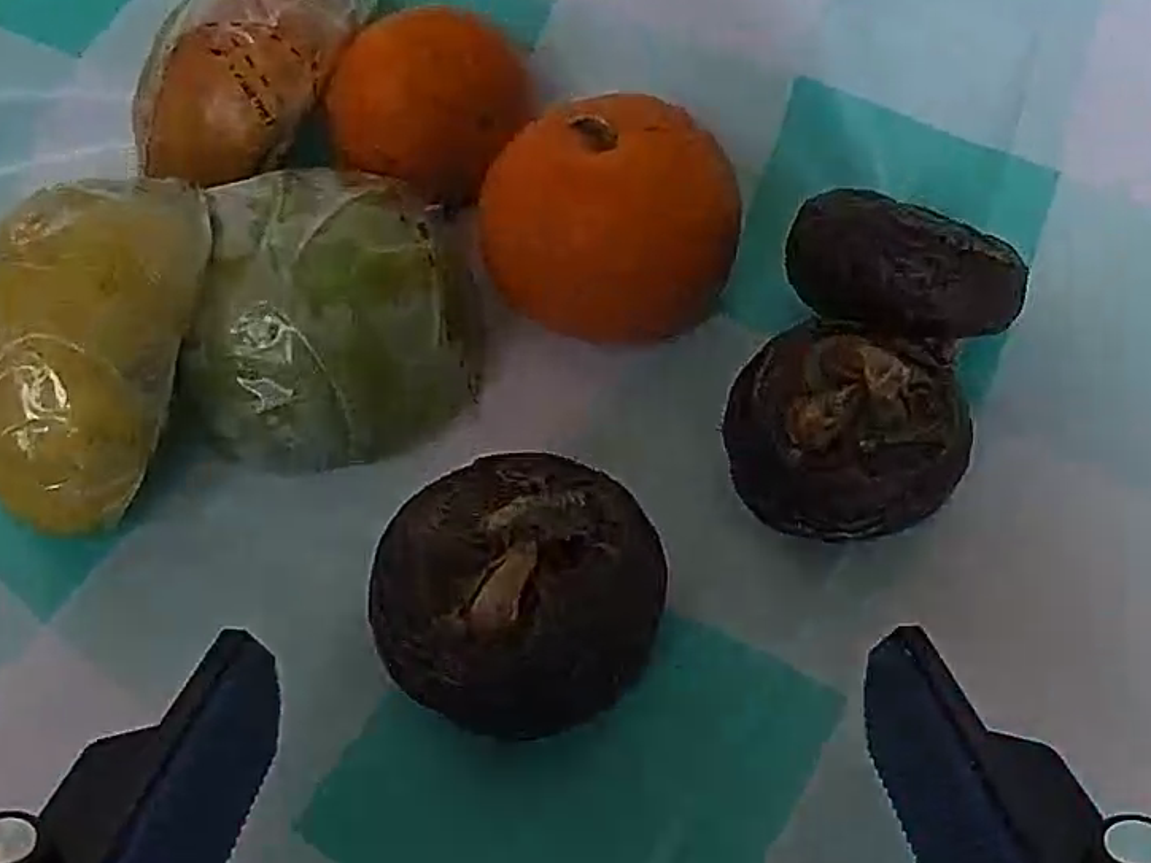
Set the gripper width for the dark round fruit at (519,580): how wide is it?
3.8 cm
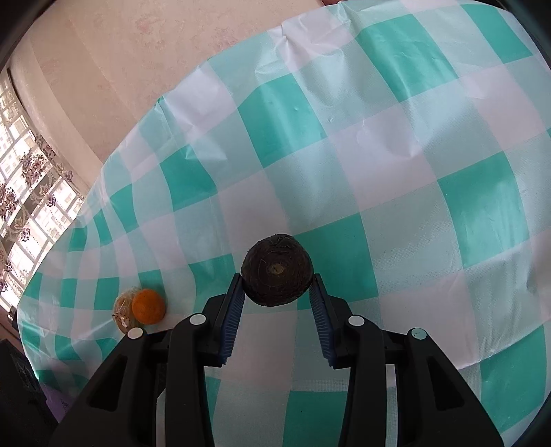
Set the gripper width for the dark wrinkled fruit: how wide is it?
4.0 cm
